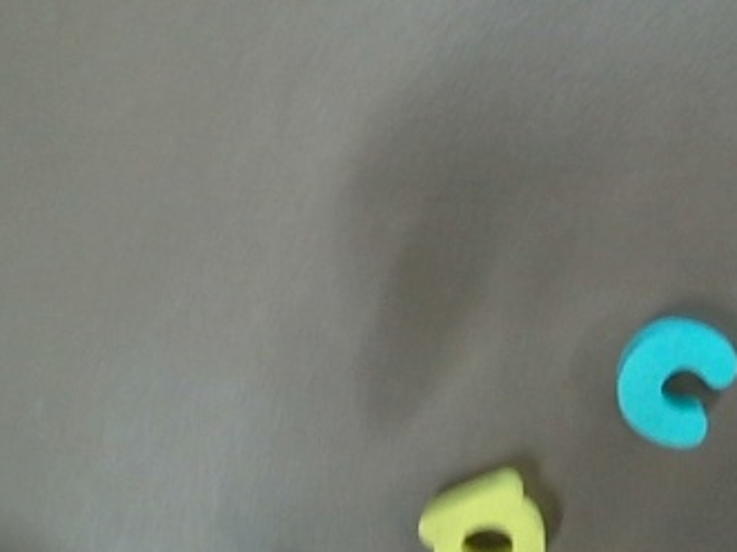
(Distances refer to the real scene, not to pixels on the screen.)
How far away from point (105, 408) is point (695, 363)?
0.13 meters

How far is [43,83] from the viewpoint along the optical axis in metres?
0.18

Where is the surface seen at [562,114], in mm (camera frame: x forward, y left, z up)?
(164, -37, 31)

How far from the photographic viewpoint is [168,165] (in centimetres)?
18.4

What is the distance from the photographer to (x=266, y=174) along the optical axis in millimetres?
180

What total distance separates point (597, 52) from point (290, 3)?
0.06 metres

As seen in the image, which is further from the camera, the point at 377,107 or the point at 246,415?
the point at 246,415

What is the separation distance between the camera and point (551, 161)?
16.7 centimetres

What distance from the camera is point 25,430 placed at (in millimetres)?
207

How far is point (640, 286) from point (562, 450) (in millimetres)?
40

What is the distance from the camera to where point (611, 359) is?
17.4 centimetres

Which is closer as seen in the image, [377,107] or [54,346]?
[377,107]

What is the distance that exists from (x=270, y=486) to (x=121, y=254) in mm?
60

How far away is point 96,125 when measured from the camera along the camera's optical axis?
18.5 centimetres

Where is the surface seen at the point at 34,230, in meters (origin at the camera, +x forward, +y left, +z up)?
(0.194, 0.069, 0.009)

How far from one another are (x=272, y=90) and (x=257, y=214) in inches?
1.00

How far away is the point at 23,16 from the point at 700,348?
14.9 cm

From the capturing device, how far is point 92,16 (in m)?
0.18

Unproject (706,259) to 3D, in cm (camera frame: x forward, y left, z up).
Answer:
(16.4, -6.7, 0.3)

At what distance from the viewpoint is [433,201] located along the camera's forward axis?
17.4 centimetres

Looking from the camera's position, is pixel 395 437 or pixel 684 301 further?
pixel 395 437
